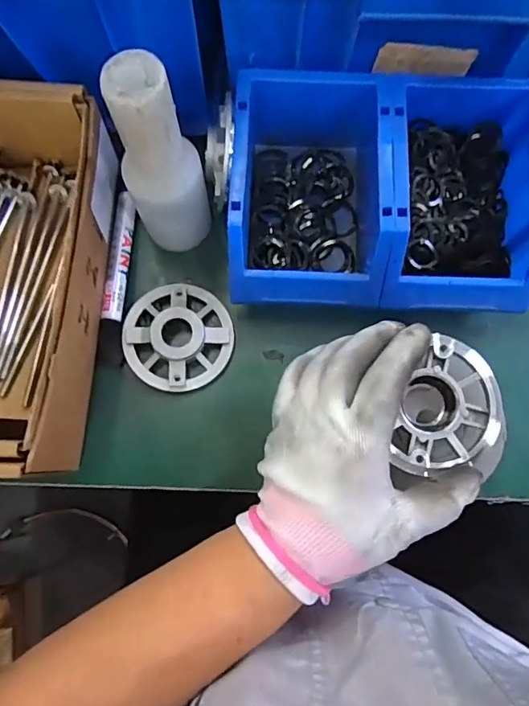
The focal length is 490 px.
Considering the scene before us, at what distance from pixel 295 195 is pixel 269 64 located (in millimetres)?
95

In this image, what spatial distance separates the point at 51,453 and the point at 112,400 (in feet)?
0.241

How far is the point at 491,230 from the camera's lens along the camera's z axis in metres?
0.362

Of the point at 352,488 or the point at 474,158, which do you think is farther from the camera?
the point at 474,158

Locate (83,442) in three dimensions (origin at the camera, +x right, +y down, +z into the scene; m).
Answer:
(-0.129, 0.064, 0.348)

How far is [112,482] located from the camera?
1.135 ft

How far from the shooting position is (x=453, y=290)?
1.098 feet

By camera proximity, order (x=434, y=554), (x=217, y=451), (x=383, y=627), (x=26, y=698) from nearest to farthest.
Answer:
(x=26, y=698) → (x=383, y=627) → (x=217, y=451) → (x=434, y=554)

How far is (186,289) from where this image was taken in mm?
366

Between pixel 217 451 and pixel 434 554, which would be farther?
pixel 434 554

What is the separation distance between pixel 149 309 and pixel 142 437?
0.310 feet

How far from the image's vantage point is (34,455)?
270 mm

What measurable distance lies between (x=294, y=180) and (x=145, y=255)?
132 mm

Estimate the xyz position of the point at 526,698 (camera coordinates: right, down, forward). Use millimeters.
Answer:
(116, 153, 217)

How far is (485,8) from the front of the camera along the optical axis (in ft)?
0.981

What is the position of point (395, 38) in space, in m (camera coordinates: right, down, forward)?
(0.090, -0.214, 0.333)

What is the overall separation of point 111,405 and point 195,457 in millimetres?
73

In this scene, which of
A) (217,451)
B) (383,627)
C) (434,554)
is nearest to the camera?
(383,627)

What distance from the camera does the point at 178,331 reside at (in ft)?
1.200

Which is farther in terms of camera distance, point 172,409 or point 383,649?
point 172,409

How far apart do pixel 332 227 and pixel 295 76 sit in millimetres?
108

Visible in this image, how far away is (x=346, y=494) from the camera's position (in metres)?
0.237

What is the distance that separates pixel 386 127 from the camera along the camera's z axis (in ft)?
1.069
